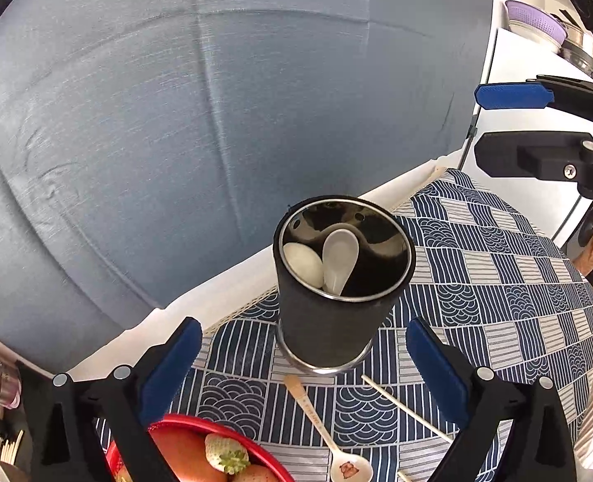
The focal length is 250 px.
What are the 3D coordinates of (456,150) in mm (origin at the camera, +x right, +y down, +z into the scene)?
(512, -295, 665)

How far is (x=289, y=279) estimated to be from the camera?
0.532 ft

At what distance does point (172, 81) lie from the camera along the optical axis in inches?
6.11

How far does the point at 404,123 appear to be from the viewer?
39.7 cm

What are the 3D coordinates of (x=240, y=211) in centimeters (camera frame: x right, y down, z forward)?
(-6.7, -3.5, 29.9)

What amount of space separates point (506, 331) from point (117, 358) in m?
0.587

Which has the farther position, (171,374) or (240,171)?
(240,171)

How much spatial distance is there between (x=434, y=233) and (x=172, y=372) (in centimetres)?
45.8

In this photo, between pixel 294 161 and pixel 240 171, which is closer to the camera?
pixel 240 171

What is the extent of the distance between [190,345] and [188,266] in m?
0.217

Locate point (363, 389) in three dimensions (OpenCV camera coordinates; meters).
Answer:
(0.076, 0.168, 0.246)

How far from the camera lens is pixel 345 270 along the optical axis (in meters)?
0.254

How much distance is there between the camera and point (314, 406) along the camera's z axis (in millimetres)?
235

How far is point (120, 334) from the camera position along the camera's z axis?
10.87 inches

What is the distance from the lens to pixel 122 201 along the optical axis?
190mm

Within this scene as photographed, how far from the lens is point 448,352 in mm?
77

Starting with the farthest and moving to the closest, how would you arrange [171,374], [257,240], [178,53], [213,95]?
[257,240], [213,95], [178,53], [171,374]

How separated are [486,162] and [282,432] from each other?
28.6 centimetres

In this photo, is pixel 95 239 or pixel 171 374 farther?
pixel 95 239

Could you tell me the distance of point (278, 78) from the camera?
212mm

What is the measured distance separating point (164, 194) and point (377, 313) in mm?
211

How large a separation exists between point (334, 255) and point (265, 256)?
0.494ft

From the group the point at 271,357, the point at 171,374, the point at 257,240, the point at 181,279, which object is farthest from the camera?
the point at 257,240
